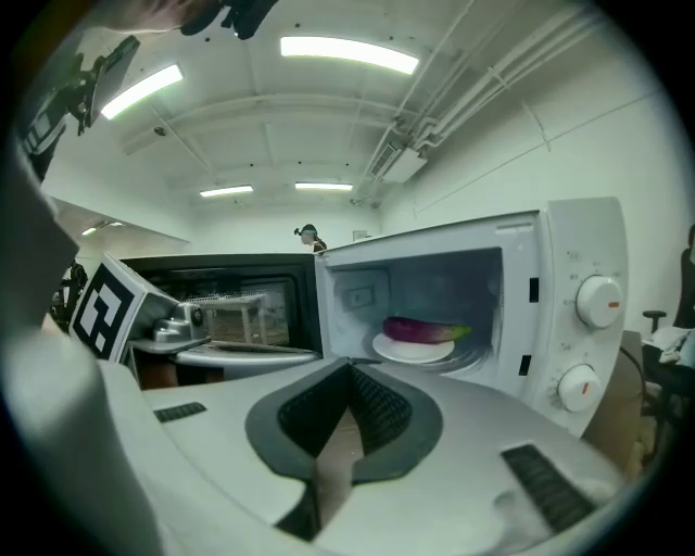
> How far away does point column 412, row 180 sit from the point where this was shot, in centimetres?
314.6 cm
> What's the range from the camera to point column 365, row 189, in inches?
156.6 in
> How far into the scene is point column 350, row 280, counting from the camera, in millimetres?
385 mm
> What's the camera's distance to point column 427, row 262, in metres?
0.413 m
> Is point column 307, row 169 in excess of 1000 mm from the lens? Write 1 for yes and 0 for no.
1
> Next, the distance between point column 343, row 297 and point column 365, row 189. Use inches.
168.5 in
